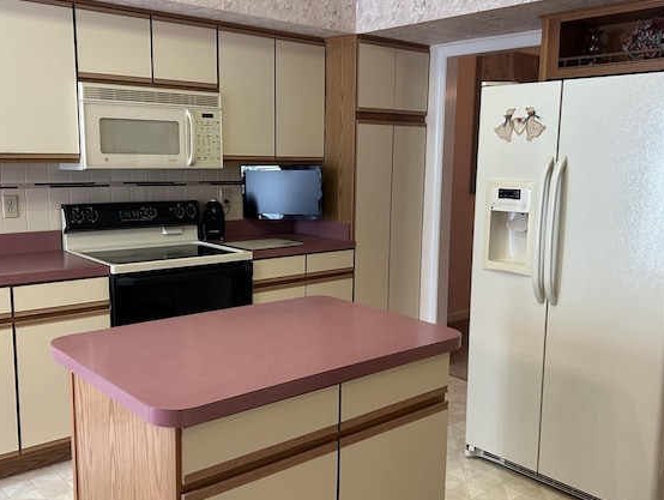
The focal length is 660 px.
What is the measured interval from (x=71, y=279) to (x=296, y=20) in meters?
1.81

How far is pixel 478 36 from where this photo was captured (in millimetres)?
3848

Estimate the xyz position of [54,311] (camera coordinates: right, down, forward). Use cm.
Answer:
(-120, 26, 285)

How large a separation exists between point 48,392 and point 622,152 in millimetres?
2553

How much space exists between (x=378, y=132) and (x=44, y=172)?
1895 millimetres

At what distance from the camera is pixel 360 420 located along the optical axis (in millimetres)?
1780

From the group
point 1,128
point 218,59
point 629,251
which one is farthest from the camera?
point 218,59

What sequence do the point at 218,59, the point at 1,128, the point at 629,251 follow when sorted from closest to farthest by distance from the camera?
the point at 629,251 → the point at 1,128 → the point at 218,59

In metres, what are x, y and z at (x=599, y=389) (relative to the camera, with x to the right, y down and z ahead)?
(1.05, 0.54, 2.56)

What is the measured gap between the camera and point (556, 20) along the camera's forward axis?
10.1 ft

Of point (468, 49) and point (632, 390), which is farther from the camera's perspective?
point (468, 49)

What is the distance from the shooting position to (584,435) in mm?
2623

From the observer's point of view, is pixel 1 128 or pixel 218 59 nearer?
pixel 1 128

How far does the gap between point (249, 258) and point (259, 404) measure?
2012 mm

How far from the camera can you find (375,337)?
75.0 inches

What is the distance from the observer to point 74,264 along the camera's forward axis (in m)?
3.02

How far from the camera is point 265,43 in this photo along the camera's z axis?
3.74 m

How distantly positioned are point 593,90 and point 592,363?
1.06m

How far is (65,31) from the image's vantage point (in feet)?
9.92

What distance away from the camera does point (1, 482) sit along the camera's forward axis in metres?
2.79

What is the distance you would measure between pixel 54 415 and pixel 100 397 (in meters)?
1.44

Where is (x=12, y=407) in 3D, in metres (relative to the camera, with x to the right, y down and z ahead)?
(-1.34, 0.66, 2.78)

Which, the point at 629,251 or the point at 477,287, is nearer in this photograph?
the point at 629,251
